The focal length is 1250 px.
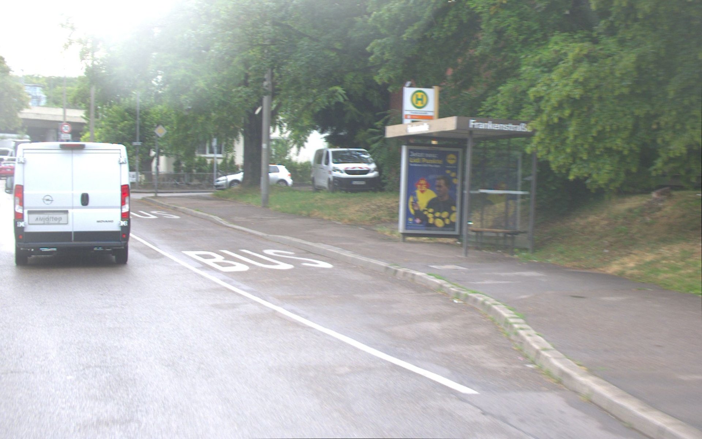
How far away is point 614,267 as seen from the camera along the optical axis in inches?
797

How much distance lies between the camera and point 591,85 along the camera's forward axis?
19.9 meters

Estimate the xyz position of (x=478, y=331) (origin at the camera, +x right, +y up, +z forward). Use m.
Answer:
(1.41, -1.27, 13.70)

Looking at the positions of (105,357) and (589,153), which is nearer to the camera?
(105,357)

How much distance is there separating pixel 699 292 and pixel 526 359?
577 cm

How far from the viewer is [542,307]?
14851 millimetres

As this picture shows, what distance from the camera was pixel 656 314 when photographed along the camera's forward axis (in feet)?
46.5

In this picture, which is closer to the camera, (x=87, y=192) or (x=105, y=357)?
(x=105, y=357)

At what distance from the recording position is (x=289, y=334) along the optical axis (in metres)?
13.5

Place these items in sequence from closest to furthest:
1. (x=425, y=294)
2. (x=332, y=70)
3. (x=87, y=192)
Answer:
(x=425, y=294) < (x=87, y=192) < (x=332, y=70)

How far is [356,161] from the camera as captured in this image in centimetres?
4820

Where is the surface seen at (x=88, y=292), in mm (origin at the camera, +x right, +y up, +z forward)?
(-3676, -1088, 17716)

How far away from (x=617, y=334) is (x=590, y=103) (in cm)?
811

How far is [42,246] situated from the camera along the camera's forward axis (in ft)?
70.3

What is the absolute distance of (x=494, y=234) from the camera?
1036 inches

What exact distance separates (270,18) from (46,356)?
26.7 metres

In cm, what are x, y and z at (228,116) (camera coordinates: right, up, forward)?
(-530, 432, 5520)

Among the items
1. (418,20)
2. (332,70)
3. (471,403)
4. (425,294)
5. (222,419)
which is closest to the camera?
(222,419)

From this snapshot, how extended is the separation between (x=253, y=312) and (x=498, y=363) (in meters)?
4.79

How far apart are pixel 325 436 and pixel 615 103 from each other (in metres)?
13.1

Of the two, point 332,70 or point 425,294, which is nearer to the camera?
point 425,294

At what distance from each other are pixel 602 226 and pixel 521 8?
542 cm

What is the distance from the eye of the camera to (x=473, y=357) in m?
11.6
